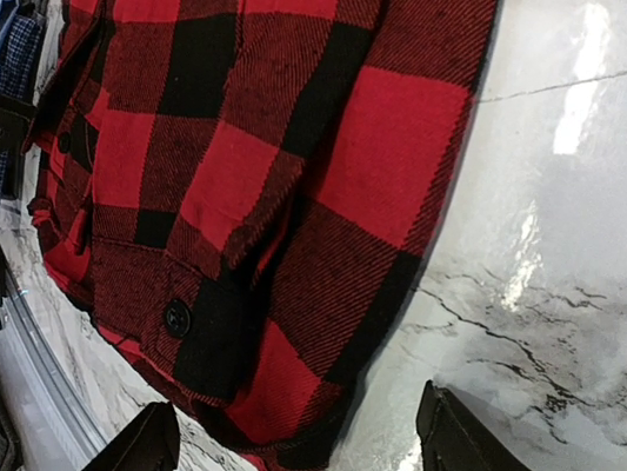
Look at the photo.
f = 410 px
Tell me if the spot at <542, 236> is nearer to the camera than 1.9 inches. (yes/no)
no
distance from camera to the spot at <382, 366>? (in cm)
10.9 centimetres
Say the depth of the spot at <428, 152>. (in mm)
90 millimetres
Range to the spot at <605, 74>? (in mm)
69 millimetres
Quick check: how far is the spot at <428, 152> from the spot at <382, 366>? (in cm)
5.9 centimetres
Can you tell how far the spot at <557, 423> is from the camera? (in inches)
3.2 inches
